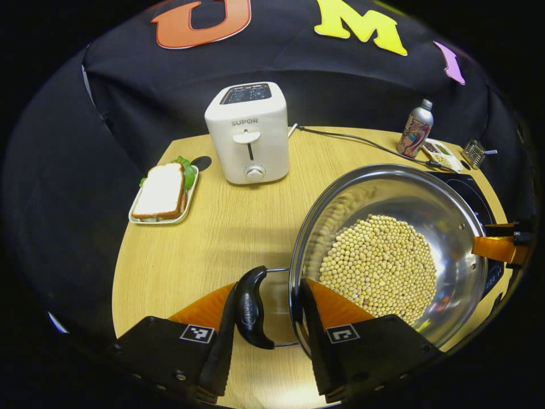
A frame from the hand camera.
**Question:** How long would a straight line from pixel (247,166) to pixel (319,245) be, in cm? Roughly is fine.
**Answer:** 18

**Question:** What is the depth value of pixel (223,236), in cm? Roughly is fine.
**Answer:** 26

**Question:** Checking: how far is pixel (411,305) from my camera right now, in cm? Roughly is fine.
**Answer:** 13

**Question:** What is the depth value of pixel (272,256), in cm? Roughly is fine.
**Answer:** 24

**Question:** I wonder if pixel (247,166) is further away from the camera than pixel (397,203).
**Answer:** Yes

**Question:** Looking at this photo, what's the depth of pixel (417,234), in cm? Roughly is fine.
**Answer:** 18

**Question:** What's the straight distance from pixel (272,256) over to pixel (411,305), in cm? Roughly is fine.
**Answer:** 20

